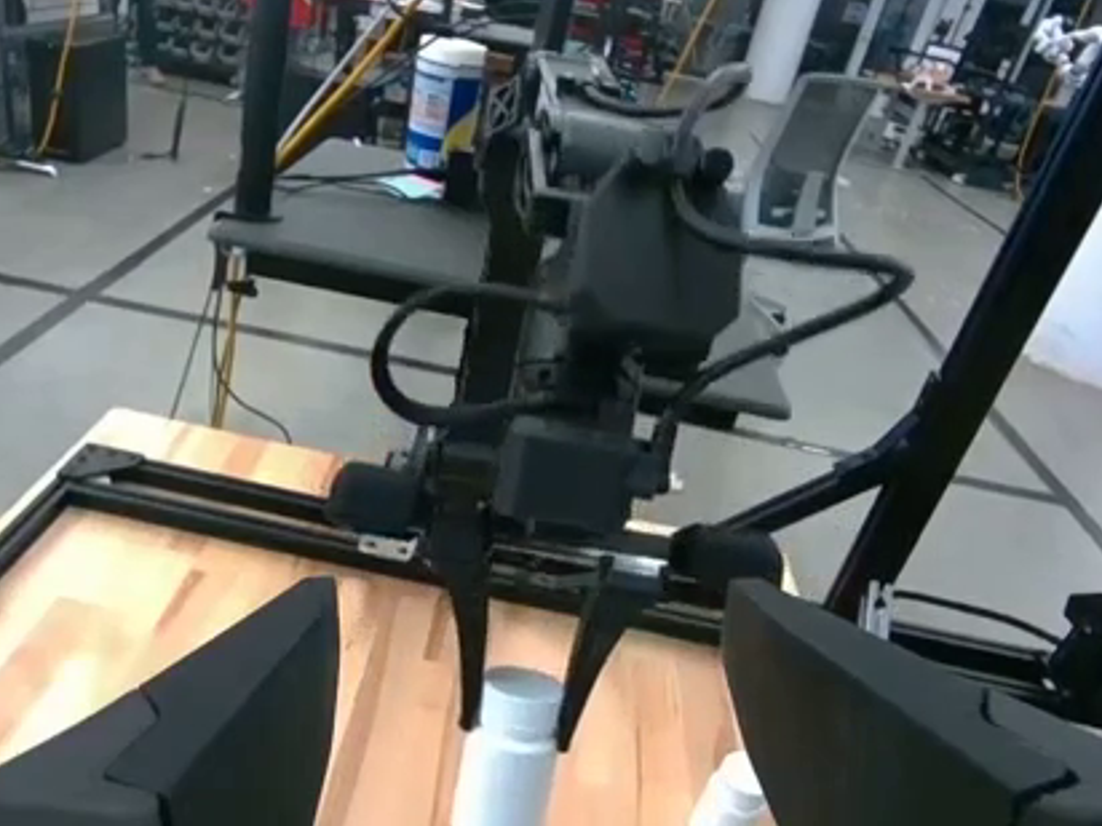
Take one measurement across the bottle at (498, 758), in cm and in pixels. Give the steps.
True size ≈ 3.6 cm
Endpoints: (465, 752), (551, 768)
Apparent size = √((551 − 465)² + (768 − 752)²) = 87 px
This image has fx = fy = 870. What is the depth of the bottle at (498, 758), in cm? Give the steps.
Distance from the camera = focal length × true size ÷ apparent size = 870 × 3.6 ÷ 87 = 36.0 cm
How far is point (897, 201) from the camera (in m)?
5.58
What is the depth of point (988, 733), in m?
0.07
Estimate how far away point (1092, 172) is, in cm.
58.1
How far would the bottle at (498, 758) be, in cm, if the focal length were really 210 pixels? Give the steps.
Distance from the camera = focal length × true size ÷ apparent size = 210 × 3.6 ÷ 87 = 8.7 cm
